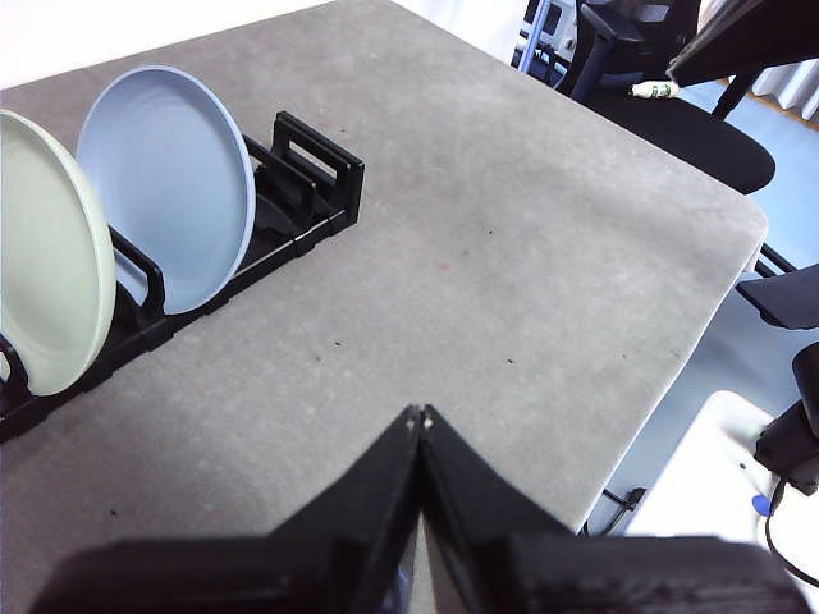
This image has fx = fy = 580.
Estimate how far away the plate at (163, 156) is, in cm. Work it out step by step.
Actual size ≈ 18.1 cm
Opposite edges: (115, 80), (233, 272)
Apparent size = √((233 − 115)² + (272 − 80)²) = 225 px
Depth = focal length × actual size ÷ apparent size = 580 × 18.1 ÷ 225 = 46.7 cm
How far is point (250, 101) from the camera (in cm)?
76.4
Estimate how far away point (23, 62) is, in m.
0.687
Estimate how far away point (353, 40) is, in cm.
93.5
